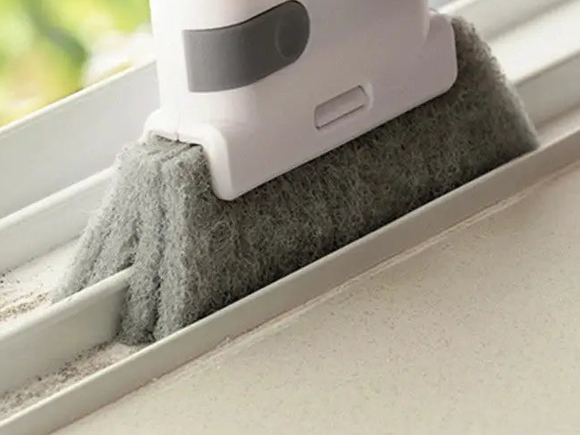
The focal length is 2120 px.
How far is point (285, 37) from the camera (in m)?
0.425
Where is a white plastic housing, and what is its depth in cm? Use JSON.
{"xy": [343, 37], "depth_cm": 43.6}
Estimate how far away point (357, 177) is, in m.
0.441
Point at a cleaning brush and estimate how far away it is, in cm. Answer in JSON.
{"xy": [288, 108], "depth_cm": 42.9}
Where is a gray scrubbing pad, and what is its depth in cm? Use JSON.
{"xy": [286, 207], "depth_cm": 43.2}
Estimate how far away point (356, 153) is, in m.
0.441
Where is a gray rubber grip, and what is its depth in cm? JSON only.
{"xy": [245, 48], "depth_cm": 41.9}
